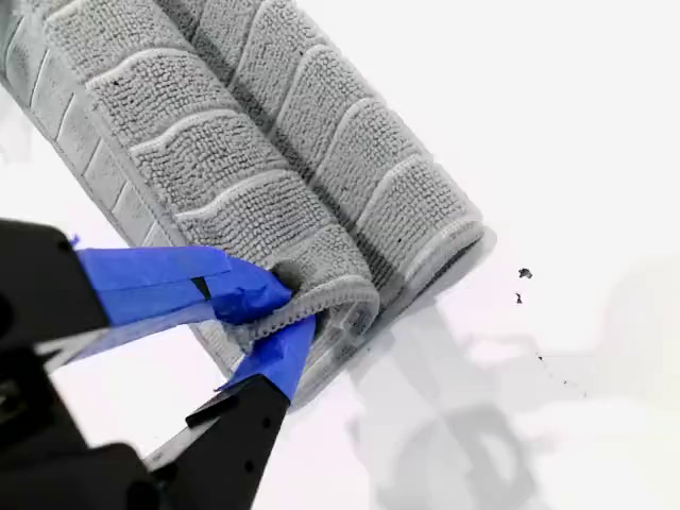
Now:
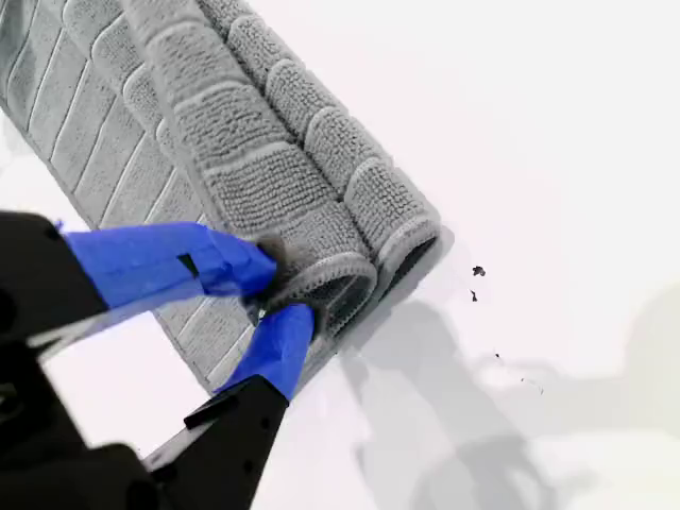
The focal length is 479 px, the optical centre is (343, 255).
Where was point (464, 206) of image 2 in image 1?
[512, 206]
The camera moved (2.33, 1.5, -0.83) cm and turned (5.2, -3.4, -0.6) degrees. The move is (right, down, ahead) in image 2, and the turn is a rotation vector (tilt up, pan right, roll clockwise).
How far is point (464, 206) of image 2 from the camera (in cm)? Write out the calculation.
Same point in image 1: (512, 206)
Lens distortion: small
Without the rotation = (512, 206) rotated by (-5.2, 3.4, 0.6) degrees = (544, 251)
Parallax in x = 544 - 464 = 80 px
Pixels from centre = 544 - 343 = 201 px
Depth = (focal length * move right - pixels from centre * move ahead) / parallax = (479 * 2.33 - 201 * (-0.83)) / 80 = (1116.07 - (-166.83)) / 80 = 1282.9 / 80 = 16.0 cm
